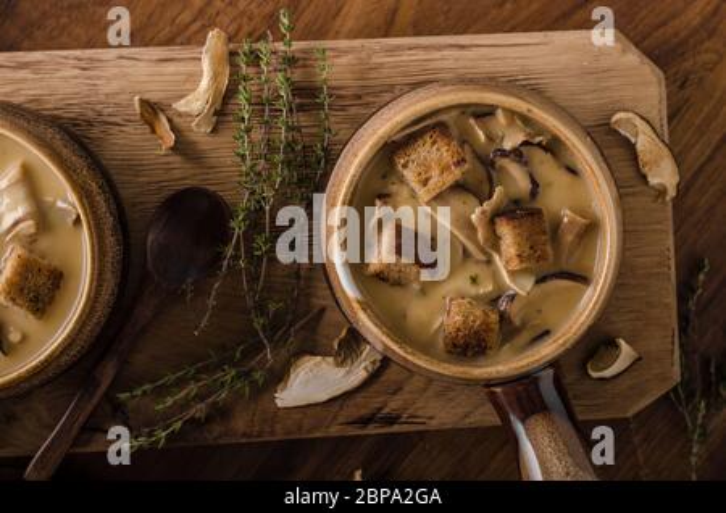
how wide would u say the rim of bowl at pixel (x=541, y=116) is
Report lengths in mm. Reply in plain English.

The rim of bowl at pixel (x=541, y=116): about 122 mm.

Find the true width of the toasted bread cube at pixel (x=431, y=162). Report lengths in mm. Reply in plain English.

Best guess: 26 mm.

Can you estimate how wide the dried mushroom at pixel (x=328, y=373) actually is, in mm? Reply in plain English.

About 21 mm, judging by the image.

